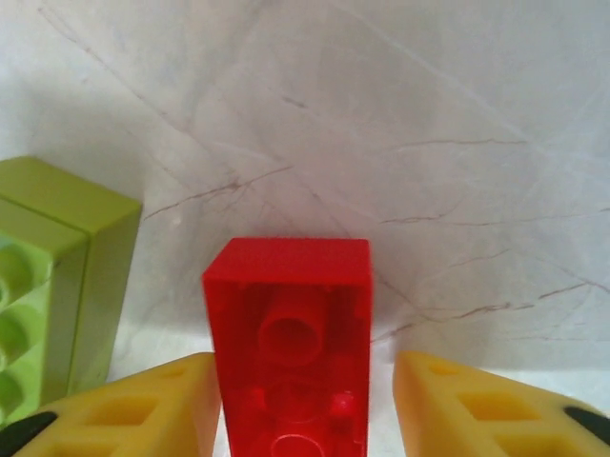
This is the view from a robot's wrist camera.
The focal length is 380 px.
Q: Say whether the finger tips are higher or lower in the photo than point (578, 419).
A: Higher.
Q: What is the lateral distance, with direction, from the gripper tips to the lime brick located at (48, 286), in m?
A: Left by 0.048m.
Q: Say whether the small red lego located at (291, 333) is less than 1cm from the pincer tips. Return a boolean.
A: False
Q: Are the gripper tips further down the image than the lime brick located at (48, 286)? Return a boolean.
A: True.
